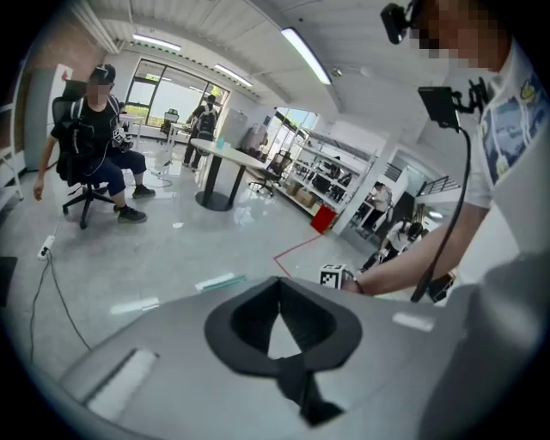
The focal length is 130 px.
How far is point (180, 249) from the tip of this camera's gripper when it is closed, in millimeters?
1060

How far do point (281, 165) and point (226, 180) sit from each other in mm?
1151

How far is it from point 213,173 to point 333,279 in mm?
1449

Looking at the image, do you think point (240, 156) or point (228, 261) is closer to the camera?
point (228, 261)

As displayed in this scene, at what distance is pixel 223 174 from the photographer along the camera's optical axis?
244.7cm

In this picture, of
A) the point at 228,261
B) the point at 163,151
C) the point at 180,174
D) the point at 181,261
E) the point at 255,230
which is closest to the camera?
the point at 181,261

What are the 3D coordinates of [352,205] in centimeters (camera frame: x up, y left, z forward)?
(25.5, -145.9, 227.4)

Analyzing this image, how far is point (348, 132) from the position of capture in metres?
2.960

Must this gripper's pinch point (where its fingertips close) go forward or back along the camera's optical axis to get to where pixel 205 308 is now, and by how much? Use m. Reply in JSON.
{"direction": "back", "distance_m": 0.052}

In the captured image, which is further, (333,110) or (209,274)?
(333,110)

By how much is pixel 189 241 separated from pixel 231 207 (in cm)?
79.5

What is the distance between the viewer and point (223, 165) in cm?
294.4

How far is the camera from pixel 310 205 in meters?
2.435

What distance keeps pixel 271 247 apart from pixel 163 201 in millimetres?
1270

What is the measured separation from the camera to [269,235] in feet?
5.027

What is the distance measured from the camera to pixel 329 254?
1.709 meters

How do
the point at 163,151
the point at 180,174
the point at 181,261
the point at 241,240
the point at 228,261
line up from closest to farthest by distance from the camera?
the point at 181,261, the point at 228,261, the point at 241,240, the point at 180,174, the point at 163,151

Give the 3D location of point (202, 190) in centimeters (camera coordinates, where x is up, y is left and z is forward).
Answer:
(40.6, 104.1, 166.2)

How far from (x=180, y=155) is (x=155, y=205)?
207.7 centimetres

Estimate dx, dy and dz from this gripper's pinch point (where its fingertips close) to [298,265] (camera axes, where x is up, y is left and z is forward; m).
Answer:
(-0.428, -0.223, 1.192)

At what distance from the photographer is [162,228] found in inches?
35.19

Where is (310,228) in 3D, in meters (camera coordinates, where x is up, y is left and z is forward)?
(-0.156, -0.590, 2.197)

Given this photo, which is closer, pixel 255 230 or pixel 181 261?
pixel 181 261

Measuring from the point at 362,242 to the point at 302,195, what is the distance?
1.709 metres

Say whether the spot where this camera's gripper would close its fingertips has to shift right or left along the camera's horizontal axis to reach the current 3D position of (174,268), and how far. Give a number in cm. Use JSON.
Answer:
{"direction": "left", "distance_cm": 69.6}

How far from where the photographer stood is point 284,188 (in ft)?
9.411

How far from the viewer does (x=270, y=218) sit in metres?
1.854
